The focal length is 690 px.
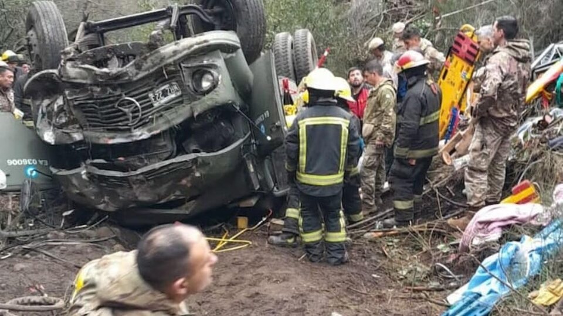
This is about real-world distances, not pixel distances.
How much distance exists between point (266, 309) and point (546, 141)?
3.12 metres

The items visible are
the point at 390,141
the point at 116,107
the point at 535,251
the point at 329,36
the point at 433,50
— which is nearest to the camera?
the point at 535,251

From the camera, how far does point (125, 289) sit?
185 cm

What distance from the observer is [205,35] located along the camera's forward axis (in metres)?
5.07

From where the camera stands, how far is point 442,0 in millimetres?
10523

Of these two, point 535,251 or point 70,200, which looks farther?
point 70,200

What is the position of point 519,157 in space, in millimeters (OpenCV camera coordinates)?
(2114, -8, 6078)

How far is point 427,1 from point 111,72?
755 centimetres

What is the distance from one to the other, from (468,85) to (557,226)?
11.9 ft

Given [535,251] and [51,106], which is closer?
[535,251]

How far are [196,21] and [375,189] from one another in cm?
227

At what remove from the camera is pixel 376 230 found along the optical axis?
223 inches

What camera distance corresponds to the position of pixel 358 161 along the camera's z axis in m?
5.45

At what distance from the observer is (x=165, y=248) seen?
5.94 feet

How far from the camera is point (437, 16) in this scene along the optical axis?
10500 mm

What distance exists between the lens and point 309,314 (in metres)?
4.05

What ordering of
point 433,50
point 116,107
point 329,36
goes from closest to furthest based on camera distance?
1. point 116,107
2. point 433,50
3. point 329,36

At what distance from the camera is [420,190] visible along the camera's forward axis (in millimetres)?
5957

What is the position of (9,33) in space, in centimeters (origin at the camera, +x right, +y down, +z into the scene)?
(-499, -229, 1255)

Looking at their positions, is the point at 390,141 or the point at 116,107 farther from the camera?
the point at 390,141

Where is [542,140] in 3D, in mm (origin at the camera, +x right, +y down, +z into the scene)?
(2256, -154, 5918)

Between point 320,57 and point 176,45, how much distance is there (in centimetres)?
545

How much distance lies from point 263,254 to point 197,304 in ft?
3.14
